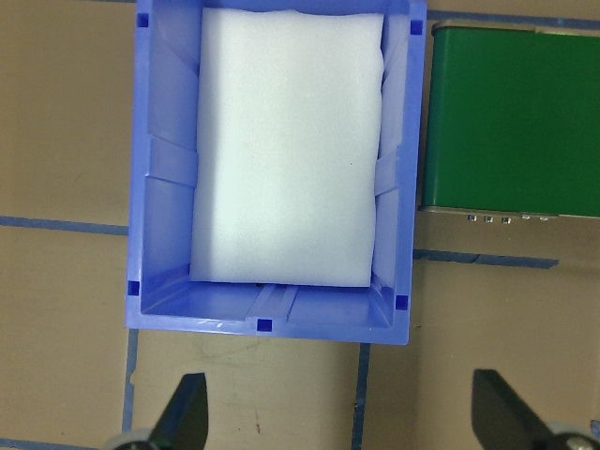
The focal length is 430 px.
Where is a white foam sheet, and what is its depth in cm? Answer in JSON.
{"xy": [286, 151], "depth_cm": 40.4}
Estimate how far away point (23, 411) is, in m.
0.457
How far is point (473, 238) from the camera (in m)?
0.429
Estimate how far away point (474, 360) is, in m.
0.433
